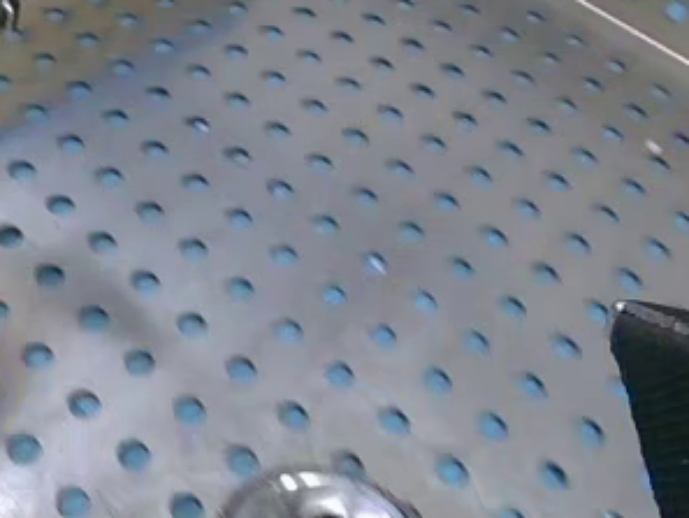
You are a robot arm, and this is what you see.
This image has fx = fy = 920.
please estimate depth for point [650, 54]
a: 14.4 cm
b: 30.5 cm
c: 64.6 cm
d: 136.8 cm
b
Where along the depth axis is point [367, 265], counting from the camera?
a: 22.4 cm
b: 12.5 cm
a
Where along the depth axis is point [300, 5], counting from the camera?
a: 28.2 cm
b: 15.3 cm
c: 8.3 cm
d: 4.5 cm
a
